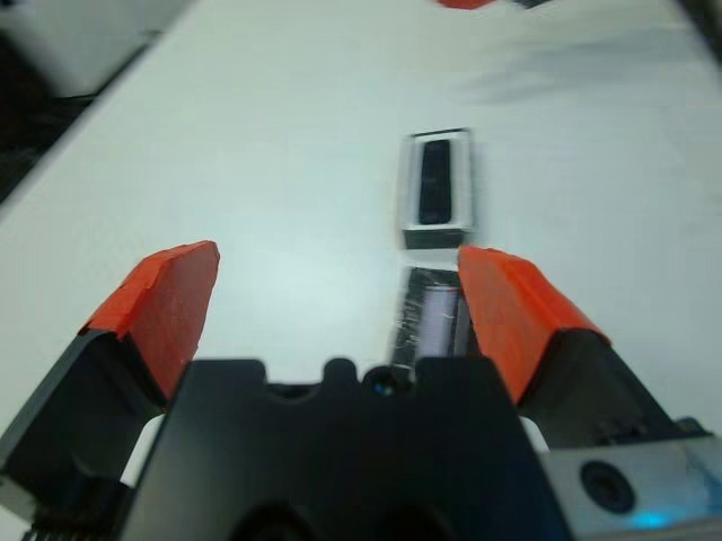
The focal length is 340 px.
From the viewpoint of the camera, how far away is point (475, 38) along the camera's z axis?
345mm

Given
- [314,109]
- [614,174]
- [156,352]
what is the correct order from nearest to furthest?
[156,352] → [614,174] → [314,109]

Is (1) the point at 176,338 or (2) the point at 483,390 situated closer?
(2) the point at 483,390

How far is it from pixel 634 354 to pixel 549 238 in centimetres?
8.3

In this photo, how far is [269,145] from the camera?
0.358 meters

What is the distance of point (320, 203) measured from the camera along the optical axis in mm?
297

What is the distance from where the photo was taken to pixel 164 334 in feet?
0.287

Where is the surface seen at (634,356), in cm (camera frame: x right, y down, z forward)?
(15.7, 3.9, 17.9)

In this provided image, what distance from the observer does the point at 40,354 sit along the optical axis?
1.006 ft

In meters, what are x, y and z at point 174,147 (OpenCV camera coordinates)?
(-0.202, -0.167, 0.411)

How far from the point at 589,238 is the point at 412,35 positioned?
1.017ft

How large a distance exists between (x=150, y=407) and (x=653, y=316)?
24.3 cm

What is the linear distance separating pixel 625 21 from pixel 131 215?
0.525 m

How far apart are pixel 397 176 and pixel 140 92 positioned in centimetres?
46.6

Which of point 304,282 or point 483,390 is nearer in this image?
point 483,390

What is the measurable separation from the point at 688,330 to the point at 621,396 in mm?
179

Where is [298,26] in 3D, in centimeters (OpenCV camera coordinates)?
(-5.9, -36.0, 47.0)

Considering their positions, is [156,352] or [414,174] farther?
[414,174]

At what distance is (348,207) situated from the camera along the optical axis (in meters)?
0.286

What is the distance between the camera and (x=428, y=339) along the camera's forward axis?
0.615 ft

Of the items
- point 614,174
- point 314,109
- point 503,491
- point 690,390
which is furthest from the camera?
point 314,109

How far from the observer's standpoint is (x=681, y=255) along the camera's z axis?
7.69 inches

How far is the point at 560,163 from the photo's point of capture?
0.813 feet
